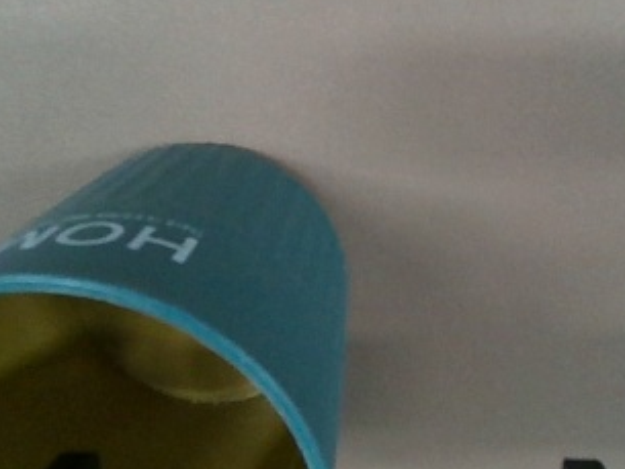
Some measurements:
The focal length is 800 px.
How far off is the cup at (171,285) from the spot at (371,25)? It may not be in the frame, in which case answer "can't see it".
9.5 centimeters.
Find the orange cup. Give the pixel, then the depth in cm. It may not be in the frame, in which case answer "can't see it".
can't see it
